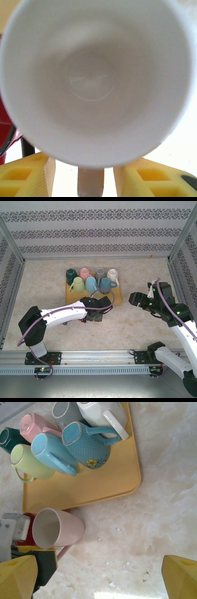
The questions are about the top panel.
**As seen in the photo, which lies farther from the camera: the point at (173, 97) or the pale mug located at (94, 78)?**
pale mug located at (94, 78)

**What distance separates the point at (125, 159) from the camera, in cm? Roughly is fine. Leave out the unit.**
7

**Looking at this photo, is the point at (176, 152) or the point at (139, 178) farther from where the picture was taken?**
point at (176, 152)

